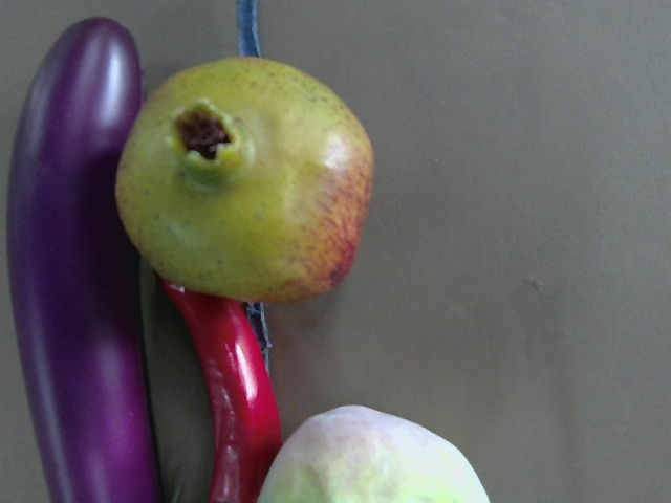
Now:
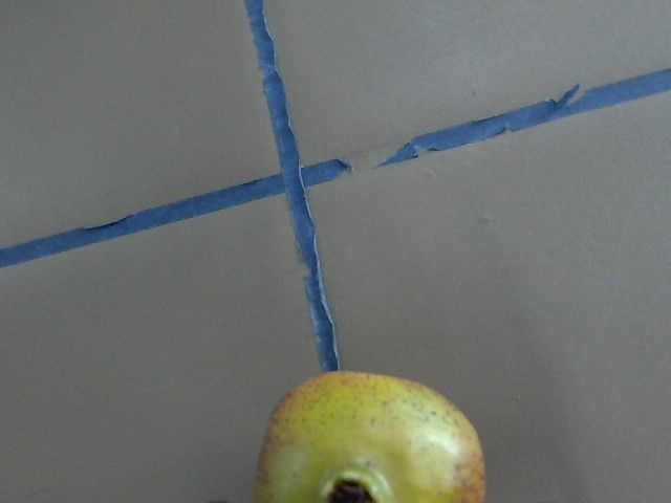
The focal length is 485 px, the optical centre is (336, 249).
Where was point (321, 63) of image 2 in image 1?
out of view
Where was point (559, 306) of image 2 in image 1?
[502, 73]
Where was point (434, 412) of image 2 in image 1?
[325, 99]
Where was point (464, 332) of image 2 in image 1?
[397, 86]
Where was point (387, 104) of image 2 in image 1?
out of view
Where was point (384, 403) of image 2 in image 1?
[271, 75]
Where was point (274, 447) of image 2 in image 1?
[149, 105]
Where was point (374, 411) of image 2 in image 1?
[258, 77]
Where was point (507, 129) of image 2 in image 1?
out of view
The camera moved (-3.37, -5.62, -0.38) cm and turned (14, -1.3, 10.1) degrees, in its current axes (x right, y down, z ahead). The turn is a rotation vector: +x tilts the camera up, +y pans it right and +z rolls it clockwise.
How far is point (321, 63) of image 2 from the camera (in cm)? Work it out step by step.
Same point in image 1: out of view, so can't triangulate
Estimated depth ≈ 24.7 cm
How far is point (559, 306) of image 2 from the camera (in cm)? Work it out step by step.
Same point in image 1: (502, 73)
Lens distortion: small
With the camera's turn undone = (502, 73) rotated by (-14, 1.3, -10.1) degrees = (482, 172)
Disparity in y = 172 - 306 = -134 px
Pixels from centre = 172 - 249 = -77 px
Depth = (focal length * move down - pixels from centre * move ahead) / disparity = (485 * (-5.62) - (-77) * (-0.38)) / (-134) = (-2725.7 - 29.26) / (-134) = -2754.96 / (-134) = 20.6 cm
